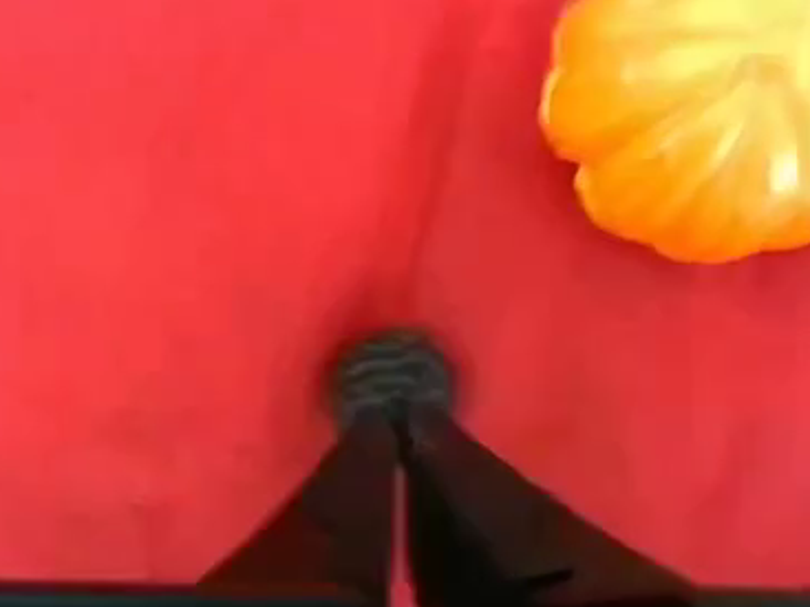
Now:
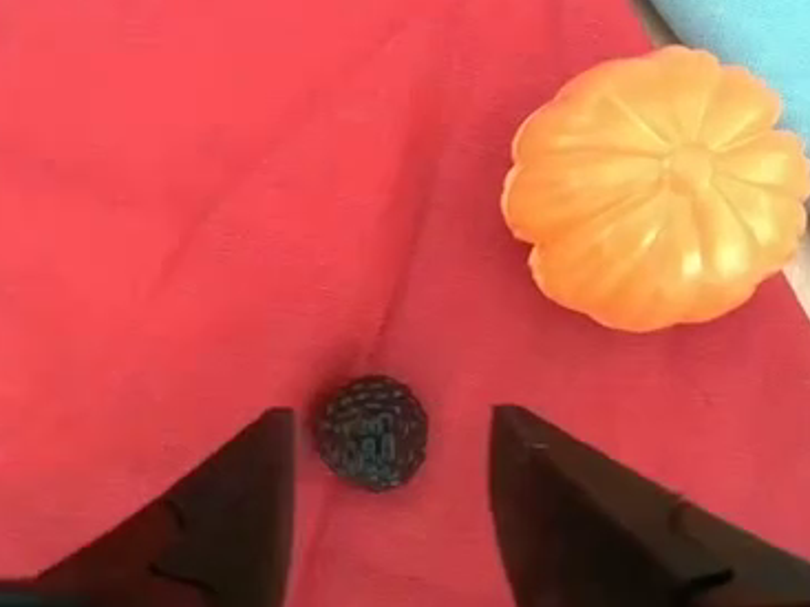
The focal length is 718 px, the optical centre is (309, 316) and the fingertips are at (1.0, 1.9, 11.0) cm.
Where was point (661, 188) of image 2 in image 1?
[743, 79]
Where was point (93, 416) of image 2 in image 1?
[80, 383]
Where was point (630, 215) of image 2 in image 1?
[701, 117]
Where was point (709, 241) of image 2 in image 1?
[807, 144]
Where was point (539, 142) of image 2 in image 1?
[587, 33]
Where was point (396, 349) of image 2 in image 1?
[422, 297]
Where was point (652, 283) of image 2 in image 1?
[730, 202]
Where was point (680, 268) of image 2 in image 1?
[768, 181]
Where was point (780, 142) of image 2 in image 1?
out of view
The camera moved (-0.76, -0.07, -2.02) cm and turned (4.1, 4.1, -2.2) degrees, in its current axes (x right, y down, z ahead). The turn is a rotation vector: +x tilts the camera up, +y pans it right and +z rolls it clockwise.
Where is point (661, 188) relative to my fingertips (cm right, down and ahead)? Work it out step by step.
In image 1: (743, 79)
Lens distortion: small
With the camera's turn undone = (743, 79) rotated by (-4.1, -4.1, 2.2) degrees = (675, 158)
Shift in y = 158 - 188 = -30 px
Pixels from centre = 158 - 316 = -158 px
Depth = (focal length · move down - pixels from centre · move ahead) / shift = (718 · (-0.07) - (-158) · (-2.02)) / (-30) = (-50.26 - 319.16) / (-30) = -369.42 / (-30) = 12.3 cm
Right of the camera = (x - centre x) · depth / focal length = (661 - 309) · 12.3 / 718 = 6.0 cm
Down from the camera = (y - centre y) · depth / focal length = (188 - 316) · 12.3 / 718 = -2.2 cm
Offset = (right, down, depth) - fingertips = (6.0, -2.2, 12.3) - (1.0, 1.9, 11.0) = (5.0, -4.1, 1.3) cm
Between the fingers? no
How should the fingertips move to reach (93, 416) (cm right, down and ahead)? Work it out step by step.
In image 1: (80, 383)
Lens distortion: small
With the camera's turn undone = (80, 383) rotated by (-4.1, -4.1, 2.2) degrees = (16, 428)
Shift in x = 16 - 93 = -77 px
Pixels from centre = 16 - 309 = -293 px
Depth = (focal length · move right - pixels from centre · move ahead) / shift = (718 · (-0.76) - (-293) · (-2.02)) / (-77) = (-545.68 - 591.86) / (-77) = -1137.54 / (-77) = 14.8 cm
Right of the camera = (x - centre x) · depth / focal length = (93 - 309) · 14.8 / 718 = -4.5 cm
Down from the camera = (y - centre y) · depth / focal length = (416 - 316) · 14.8 / 718 = 2.1 cm
Offset = (right, down, depth) - fingertips = (-4.5, 2.1, 14.8) - (1.0, 1.9, 11.0) = (-5.5, 0.2, 3.8) cm
Between the fingers? no
